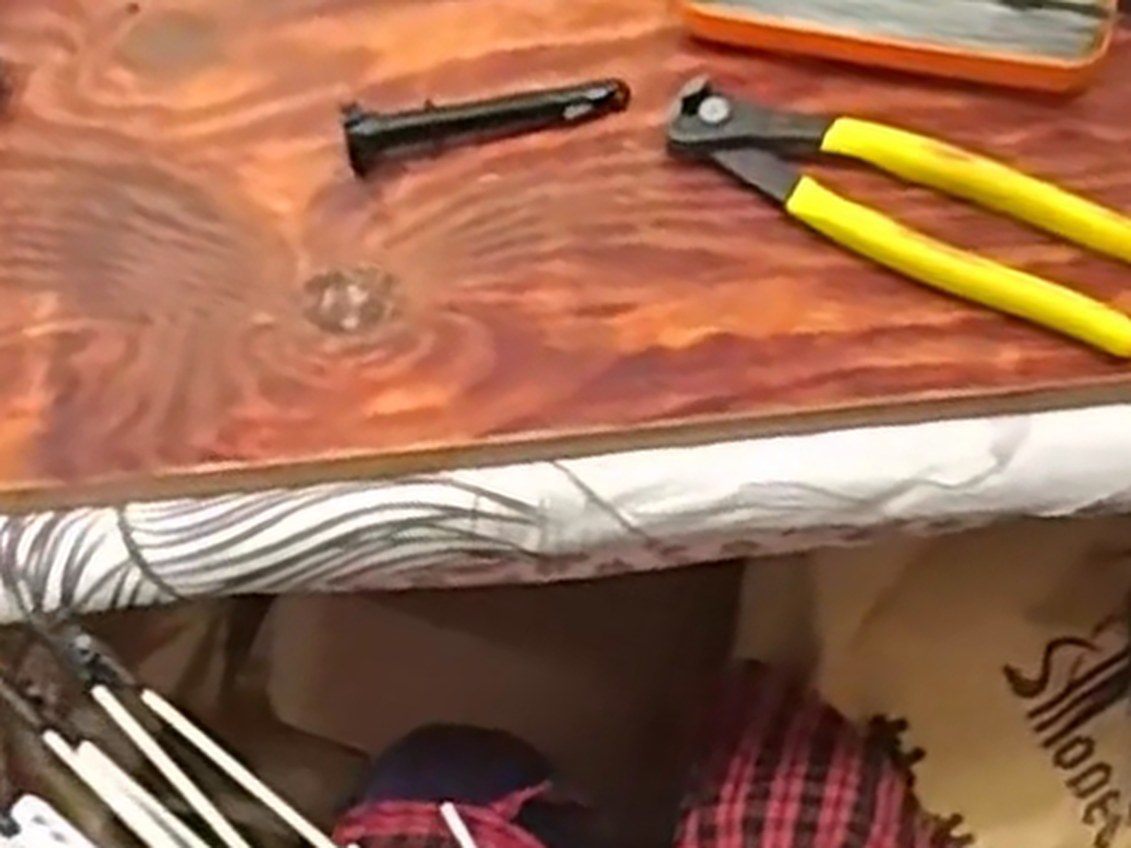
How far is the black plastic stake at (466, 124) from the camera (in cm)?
50.5
